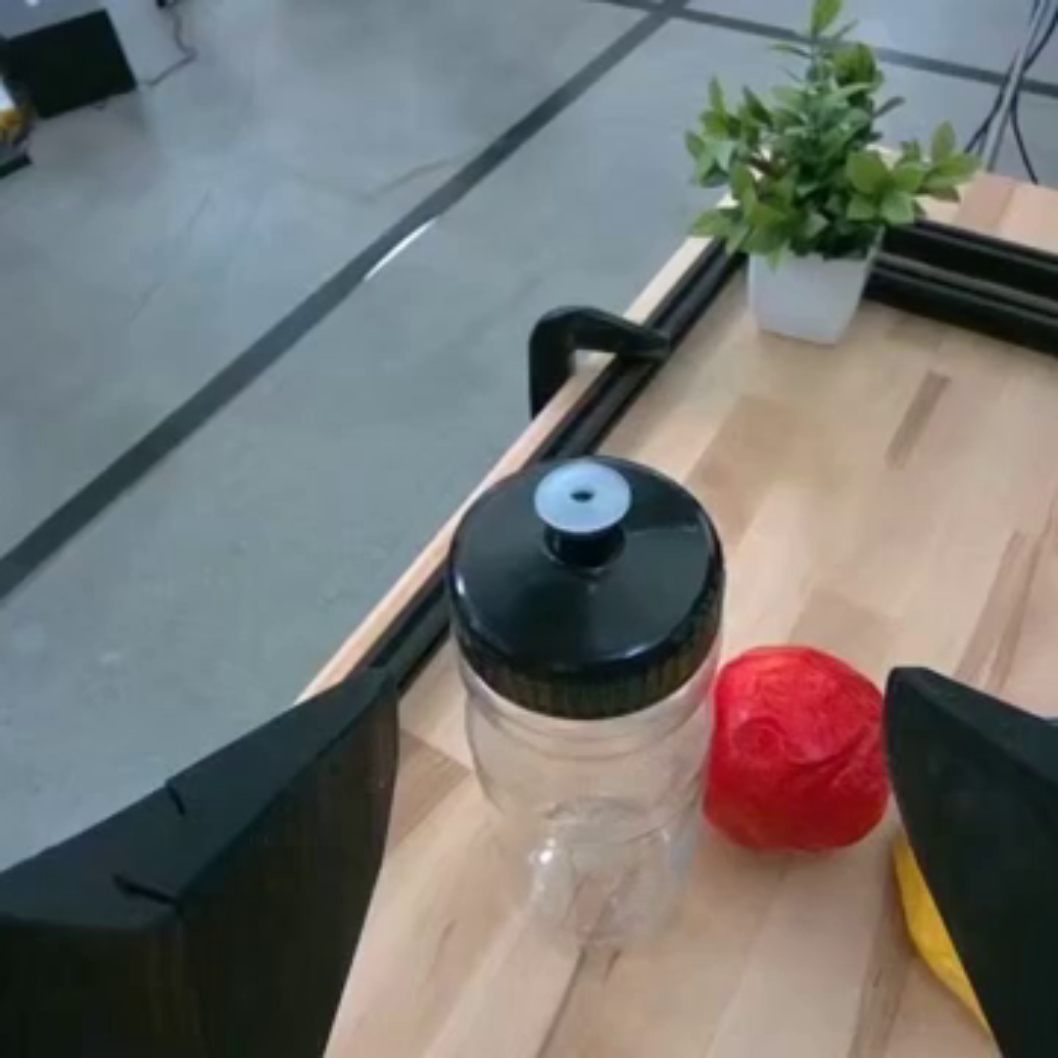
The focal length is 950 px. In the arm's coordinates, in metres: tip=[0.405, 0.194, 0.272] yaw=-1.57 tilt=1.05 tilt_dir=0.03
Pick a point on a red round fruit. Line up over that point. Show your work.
Red round fruit: at (797, 794)
Spot straight below the gripper: below the picture
Offset right in the picture ~ 0.062 m
Offset up in the picture ~ 0.093 m
Picture right, in the arm's axes = (cos(yaw), sin(yaw)) = (cos(-1.57), sin(-1.57)) = (0.001, -1.000)
Picture up, in the arm's axes = (-sin(yaw), cos(yaw)) = (1.000, 0.001)
Move = offset right * picture right + offset up * picture up = 0.062 * (0.001, -1.000) + 0.093 * (1.000, 0.001) = (0.093, -0.062) m
Goal = tip + move = (0.405, 0.194) + (0.093, -0.062) = (0.498, 0.132) m
Distance to move = sqrt(0.093**2 + (-0.062)**2) = 0.112 m
Lined up already (within 0.02 m)? 0.112 >= 0.02, so no
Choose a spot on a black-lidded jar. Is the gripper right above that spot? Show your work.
Black-lidded jar: at (589, 548)
Spot straight below the gripper: below the picture
Offset right in the picture ~ -0.007 m
Offset up in the picture ~ 0.079 m
Picture right, in the arm's axes = (cos(yaw), sin(yaw)) = (cos(-1.57), sin(-1.57)) = (0.001, -1.000)
Picture up, in the arm's axes = (-sin(yaw), cos(yaw)) = (1.000, 0.001)
Move = offset right * picture right + offset up * picture up = -0.007 * (0.001, -1.000) + 0.079 * (1.000, 0.001) = (0.079, 0.007) m
Goal = tip + move = (0.405, 0.194) + (0.079, 0.007) = (0.484, 0.201) m
Distance to move = sqrt(0.079**2 + 0.007**2) = 0.079 m
Lined up (within 0.02 m)? 0.079 >= 0.02, so no
